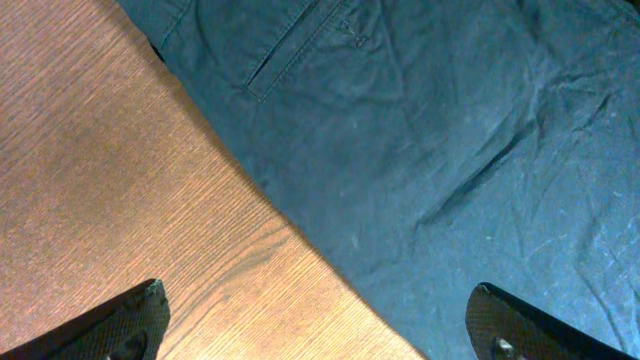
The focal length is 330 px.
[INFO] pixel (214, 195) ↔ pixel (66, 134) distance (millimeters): 110
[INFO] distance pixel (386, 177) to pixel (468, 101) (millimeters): 82
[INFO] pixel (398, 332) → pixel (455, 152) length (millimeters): 150
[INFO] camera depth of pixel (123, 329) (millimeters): 73
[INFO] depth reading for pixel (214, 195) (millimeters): 243
